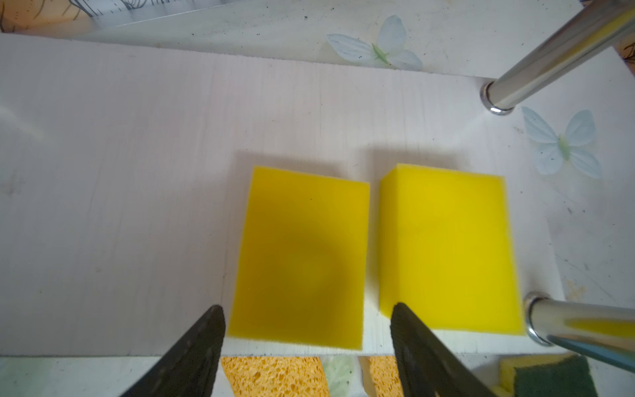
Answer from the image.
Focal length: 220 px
is the plain yellow foam sponge @ 298,298 over 14 centimeters wide
Yes or no? No
